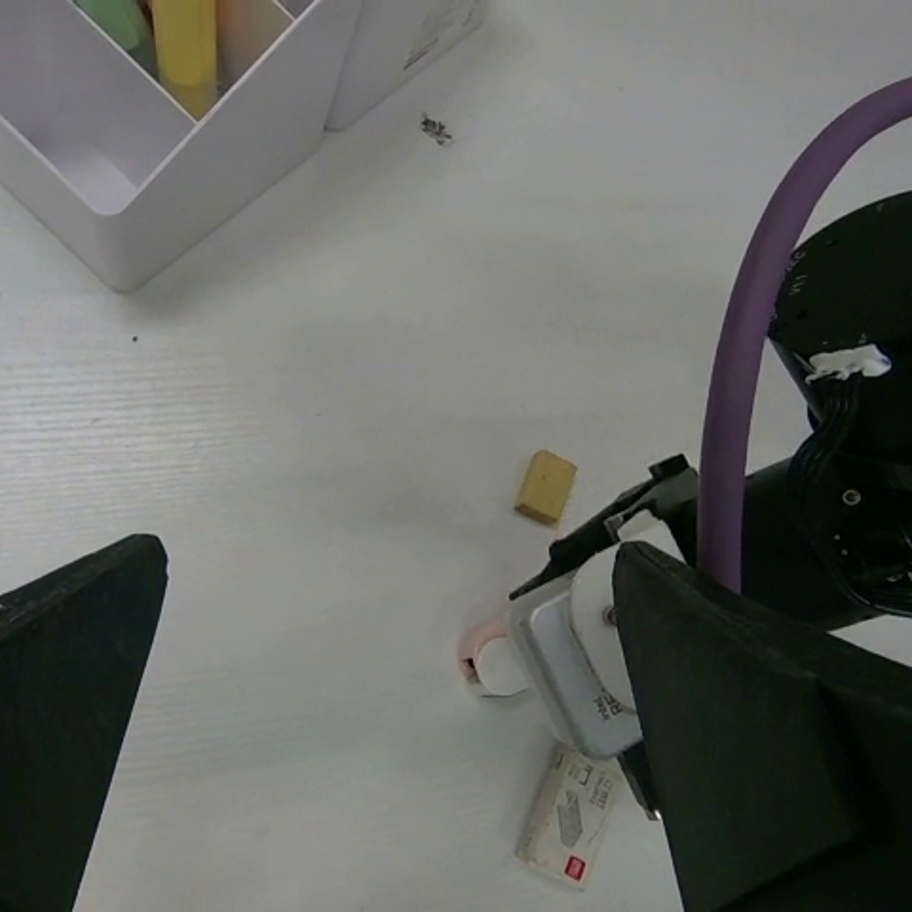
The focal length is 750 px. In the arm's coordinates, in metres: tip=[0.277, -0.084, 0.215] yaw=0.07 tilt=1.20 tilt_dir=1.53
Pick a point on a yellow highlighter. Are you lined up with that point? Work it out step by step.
Yellow highlighter: pixel (173, 42)
Where the gripper would land if it went straight down: (270, 632)
Gap right in the picture ≈ -0.064 m
Gap up in the picture ≈ 0.215 m
Picture right, in the arm's axes = (cos(yaw), sin(yaw)) = (cos(0.07), sin(0.07)) = (0.998, 0.070)
Picture up, in the arm's axes = (-sin(yaw), cos(yaw)) = (-0.070, 0.998)
Move = gap right × picture right + gap up × picture up = -0.064 × (0.998, 0.070) + 0.215 × (-0.070, 0.998) = (-0.079, 0.210) m
Target = tip + move = (0.277, -0.084) + (-0.079, 0.210) = (0.198, 0.126) m
Length of the move = √((-0.079)² + 0.210²) = 0.224 m
Lined up (within 0.02 m)? 0.224 ≥ 0.02, so no
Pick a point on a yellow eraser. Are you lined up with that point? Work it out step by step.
Yellow eraser: pixel (544, 493)
Where the gripper would land if it went straight down: (270, 632)
Gap right in the picture ≈ 0.130 m
Gap up in the picture ≈ 0.072 m
Picture right, in the arm's axes = (cos(yaw), sin(yaw)) = (cos(0.07), sin(0.07)) = (0.998, 0.070)
Picture up, in the arm's axes = (-sin(yaw), cos(yaw)) = (-0.070, 0.998)
Move = gap right × picture right + gap up × picture up = 0.130 × (0.998, 0.070) + 0.072 × (-0.070, 0.998) = (0.125, 0.081) m
Target = tip + move = (0.277, -0.084) + (0.125, 0.081) = (0.402, -0.003) m
Length of the move = √(0.125² + 0.081²) = 0.149 m
Lined up (within 0.02 m)? 0.149 ≥ 0.02, so no
